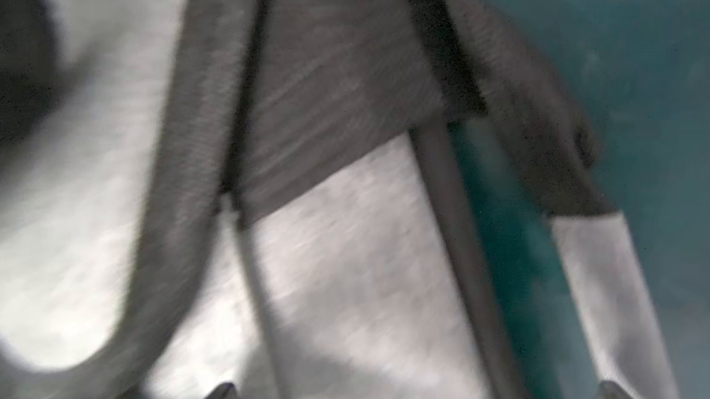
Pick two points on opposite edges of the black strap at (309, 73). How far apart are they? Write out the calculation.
Actual size ≈ 3.4 cm
Edge pixels: (269, 2), (358, 159)
Apparent size = √((358 − 269)² + (159 − 2)²) = 180 px
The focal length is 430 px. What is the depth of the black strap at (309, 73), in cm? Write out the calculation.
Distance = focal length × actual size / apparent size = 430 × 3.4 / 180 = 8.1 cm
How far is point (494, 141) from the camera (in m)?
0.11
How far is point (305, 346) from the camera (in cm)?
9.2
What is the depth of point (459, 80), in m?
0.10
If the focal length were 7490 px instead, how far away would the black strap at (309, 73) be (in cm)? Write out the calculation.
Distance = focal length × actual size / apparent size = 7490 × 3.4 / 180 = 141.5 cm
